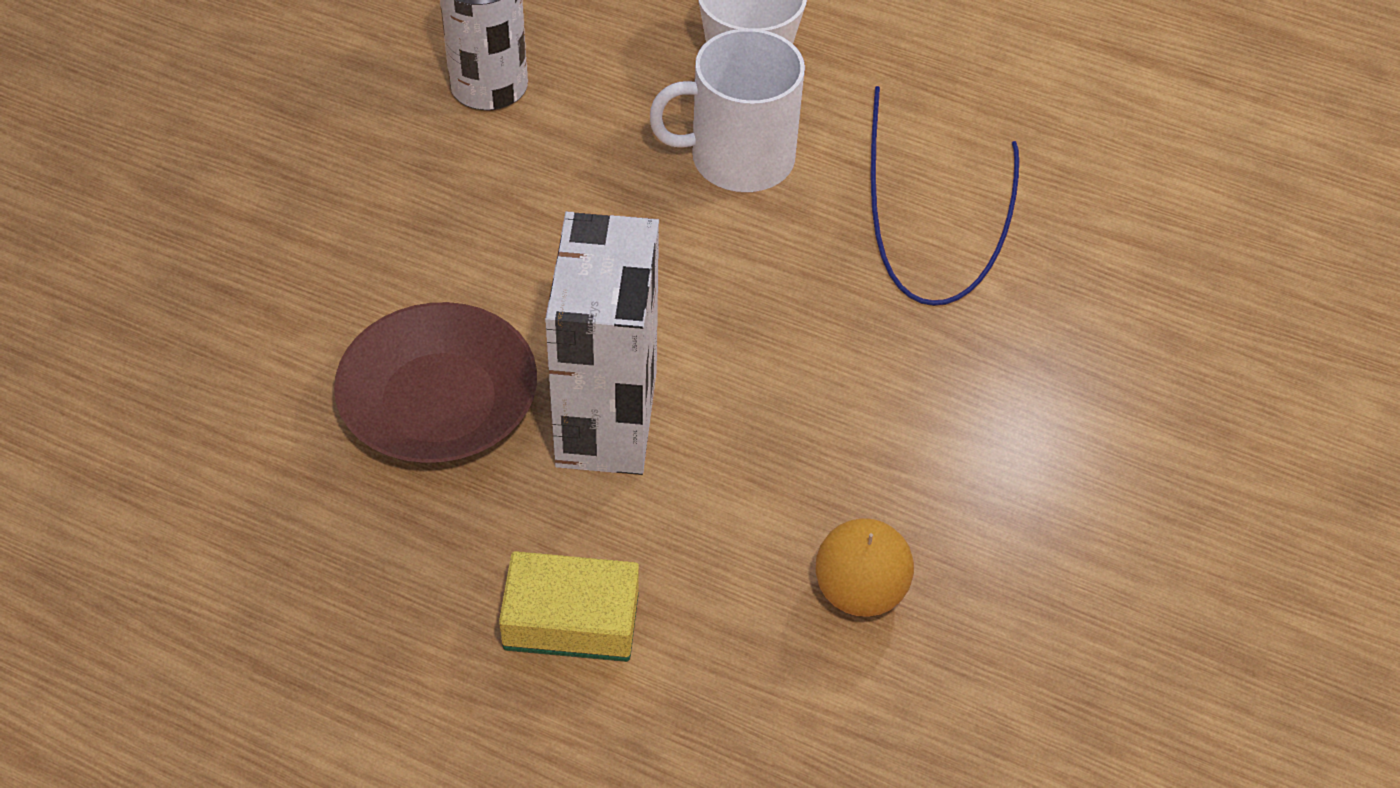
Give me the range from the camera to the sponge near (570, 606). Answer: 1.11 meters
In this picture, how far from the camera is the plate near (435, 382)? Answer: 1.26 meters
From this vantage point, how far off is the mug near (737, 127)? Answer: 1.34 meters
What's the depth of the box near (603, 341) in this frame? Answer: 1.10 meters
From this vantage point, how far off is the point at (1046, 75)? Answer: 1.49 meters
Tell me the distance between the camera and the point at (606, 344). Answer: 1.11 meters
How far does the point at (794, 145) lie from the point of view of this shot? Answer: 1.39 meters
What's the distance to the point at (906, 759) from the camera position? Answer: 1.10 meters
